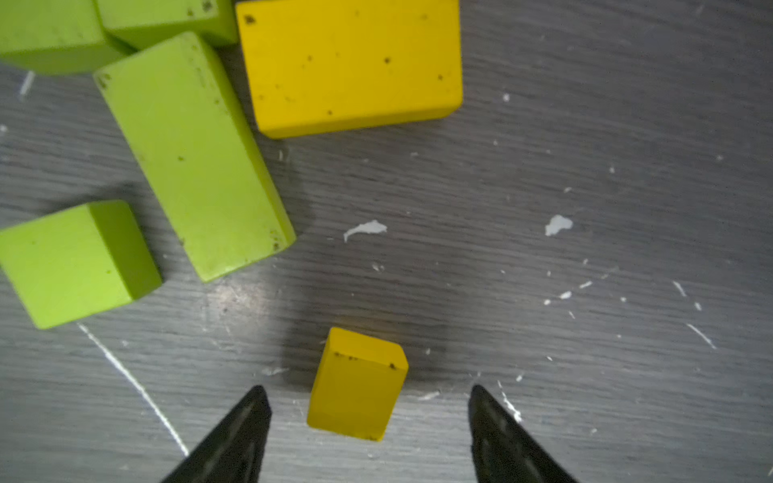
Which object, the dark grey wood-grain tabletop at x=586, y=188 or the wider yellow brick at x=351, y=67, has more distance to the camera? My answer is the dark grey wood-grain tabletop.
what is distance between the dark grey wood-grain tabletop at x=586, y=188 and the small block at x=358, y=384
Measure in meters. That's roughly 0.108 meters.
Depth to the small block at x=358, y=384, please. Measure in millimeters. 94 millimeters or so.
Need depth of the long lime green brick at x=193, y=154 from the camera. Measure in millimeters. Around 78 millimeters.
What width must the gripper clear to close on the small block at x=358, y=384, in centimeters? I'd say 3.0 centimeters.
